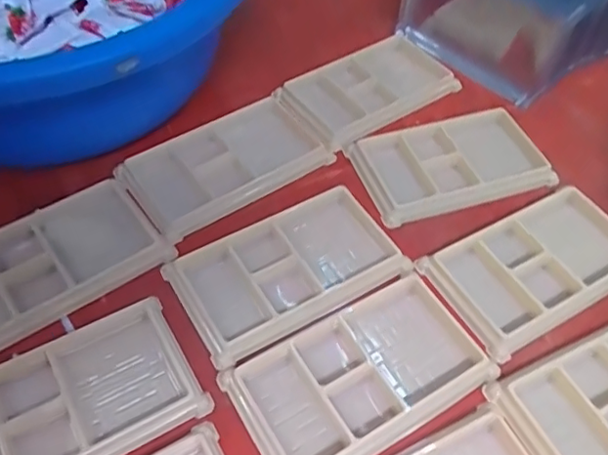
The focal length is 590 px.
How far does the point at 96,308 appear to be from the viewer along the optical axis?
1.174ft

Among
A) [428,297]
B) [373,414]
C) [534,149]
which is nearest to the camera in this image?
[373,414]

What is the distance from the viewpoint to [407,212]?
40.2 cm

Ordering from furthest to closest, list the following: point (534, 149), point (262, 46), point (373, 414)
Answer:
point (262, 46)
point (534, 149)
point (373, 414)

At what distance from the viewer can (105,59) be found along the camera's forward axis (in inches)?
13.13

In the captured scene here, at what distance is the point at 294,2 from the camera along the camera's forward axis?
1.715 ft

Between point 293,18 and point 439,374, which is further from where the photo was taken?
point 293,18

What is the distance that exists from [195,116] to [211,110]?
13mm

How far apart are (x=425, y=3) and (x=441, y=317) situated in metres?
0.308

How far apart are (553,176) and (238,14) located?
264mm

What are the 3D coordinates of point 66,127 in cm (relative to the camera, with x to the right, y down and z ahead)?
(-15.0, -6.3, 37.5)

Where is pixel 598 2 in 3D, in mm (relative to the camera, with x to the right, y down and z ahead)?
(227, -174, 458)

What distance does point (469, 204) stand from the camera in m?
0.418

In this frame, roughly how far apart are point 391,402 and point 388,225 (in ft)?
0.410

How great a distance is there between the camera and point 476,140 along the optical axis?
47.4 cm

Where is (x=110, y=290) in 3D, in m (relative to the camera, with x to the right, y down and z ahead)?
(-0.118, 0.039, 0.364)

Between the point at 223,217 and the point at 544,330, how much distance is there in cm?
21.6

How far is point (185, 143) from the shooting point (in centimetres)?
42.6

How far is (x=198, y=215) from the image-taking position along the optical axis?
0.389 m

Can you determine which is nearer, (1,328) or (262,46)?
(1,328)

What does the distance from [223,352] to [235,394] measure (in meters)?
0.024

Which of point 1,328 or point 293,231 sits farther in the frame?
point 293,231

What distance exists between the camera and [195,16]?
35.1 cm
